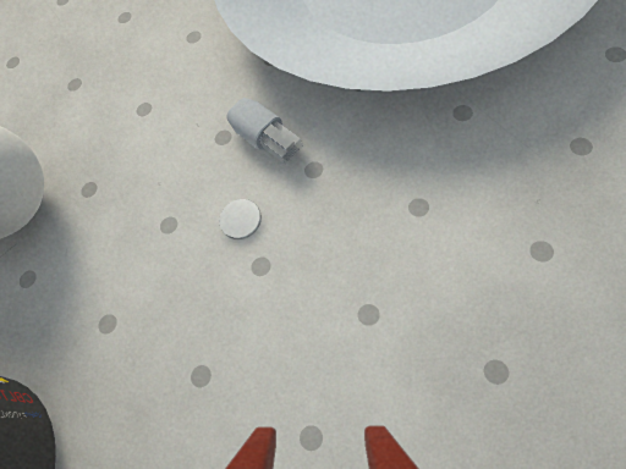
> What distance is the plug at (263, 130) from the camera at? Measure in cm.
21.7
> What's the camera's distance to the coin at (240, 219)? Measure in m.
0.213
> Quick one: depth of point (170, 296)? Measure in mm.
207
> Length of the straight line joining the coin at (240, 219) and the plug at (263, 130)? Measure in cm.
4.0
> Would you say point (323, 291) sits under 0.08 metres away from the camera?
no
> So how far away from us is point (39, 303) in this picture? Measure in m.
0.218
